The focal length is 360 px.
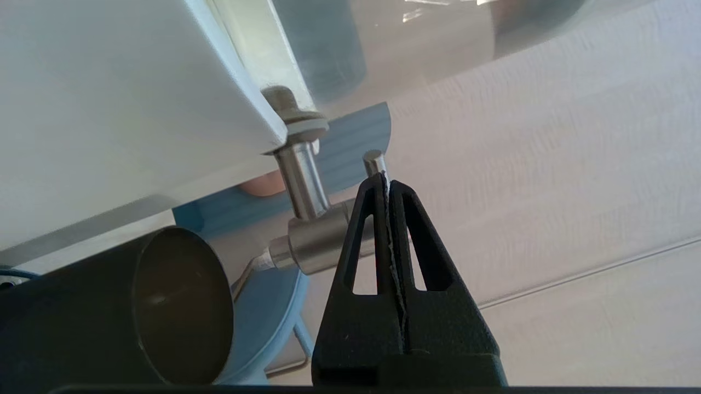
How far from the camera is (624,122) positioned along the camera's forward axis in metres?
1.05

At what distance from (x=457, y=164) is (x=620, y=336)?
2.703ft

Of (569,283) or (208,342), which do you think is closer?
(208,342)

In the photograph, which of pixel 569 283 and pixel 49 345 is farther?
pixel 569 283

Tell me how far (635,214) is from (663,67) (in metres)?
0.43

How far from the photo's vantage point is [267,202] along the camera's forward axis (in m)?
1.24

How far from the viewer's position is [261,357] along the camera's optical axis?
26.87 inches

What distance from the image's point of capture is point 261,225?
49.60 inches

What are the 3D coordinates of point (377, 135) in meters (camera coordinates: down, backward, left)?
(-0.197, -1.069, -0.078)

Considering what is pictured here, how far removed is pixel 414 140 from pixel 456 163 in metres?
0.15

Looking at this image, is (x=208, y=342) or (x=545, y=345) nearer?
(x=208, y=342)

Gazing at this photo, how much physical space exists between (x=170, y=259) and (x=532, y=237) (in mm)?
1145

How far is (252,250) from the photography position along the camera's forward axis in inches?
49.97

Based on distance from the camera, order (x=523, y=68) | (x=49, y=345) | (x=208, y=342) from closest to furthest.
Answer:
(x=49, y=345) < (x=208, y=342) < (x=523, y=68)

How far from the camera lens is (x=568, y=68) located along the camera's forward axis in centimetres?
101.3

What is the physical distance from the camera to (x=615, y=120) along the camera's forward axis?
1044 mm

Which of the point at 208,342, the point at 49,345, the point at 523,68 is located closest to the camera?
the point at 49,345

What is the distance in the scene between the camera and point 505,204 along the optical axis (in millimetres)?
1099

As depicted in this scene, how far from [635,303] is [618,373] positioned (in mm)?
261

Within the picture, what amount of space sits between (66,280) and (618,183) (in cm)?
132.8

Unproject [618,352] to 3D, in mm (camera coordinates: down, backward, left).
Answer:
(512, -1196, -908)

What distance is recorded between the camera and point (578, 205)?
3.605ft

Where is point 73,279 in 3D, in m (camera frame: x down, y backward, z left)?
(0.035, -0.159, 0.125)
